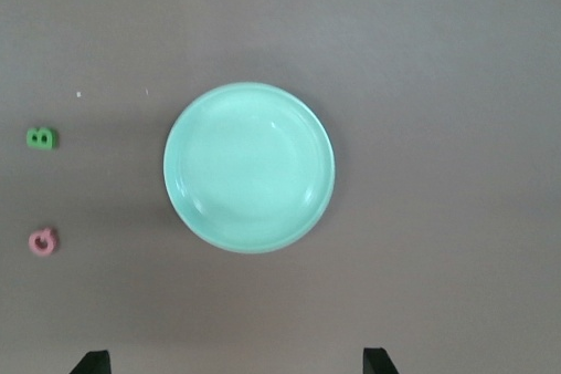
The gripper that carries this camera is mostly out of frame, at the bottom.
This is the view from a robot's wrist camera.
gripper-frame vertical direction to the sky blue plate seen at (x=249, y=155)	Up.
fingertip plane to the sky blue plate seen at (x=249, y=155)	359 mm.
